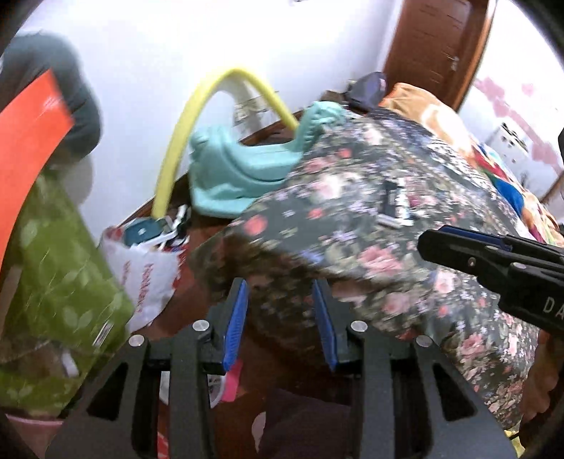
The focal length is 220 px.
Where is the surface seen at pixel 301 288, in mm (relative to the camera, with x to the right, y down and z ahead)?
(27, 79, 289)

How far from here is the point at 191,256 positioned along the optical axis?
0.397 m

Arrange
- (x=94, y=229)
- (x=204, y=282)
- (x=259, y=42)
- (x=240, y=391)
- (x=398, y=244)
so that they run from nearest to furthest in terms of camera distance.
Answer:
(x=398, y=244)
(x=204, y=282)
(x=240, y=391)
(x=94, y=229)
(x=259, y=42)

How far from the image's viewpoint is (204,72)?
616 mm

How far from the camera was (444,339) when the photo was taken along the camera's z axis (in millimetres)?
240

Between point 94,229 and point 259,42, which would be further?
point 259,42

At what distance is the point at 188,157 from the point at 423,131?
33.11 inches

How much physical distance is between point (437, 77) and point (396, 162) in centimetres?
255.7

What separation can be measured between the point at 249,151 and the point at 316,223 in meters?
0.573

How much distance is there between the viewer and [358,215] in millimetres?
315

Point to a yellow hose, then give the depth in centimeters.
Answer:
[173,155], 71.3 centimeters

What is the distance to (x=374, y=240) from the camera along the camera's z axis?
288mm

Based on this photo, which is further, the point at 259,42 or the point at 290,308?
the point at 259,42

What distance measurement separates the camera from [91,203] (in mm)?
530

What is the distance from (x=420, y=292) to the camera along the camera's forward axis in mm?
241

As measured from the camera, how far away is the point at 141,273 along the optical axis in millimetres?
517

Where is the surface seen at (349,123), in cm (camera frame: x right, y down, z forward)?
(15.7, -24.5, 45.0)

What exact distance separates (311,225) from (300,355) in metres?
0.266
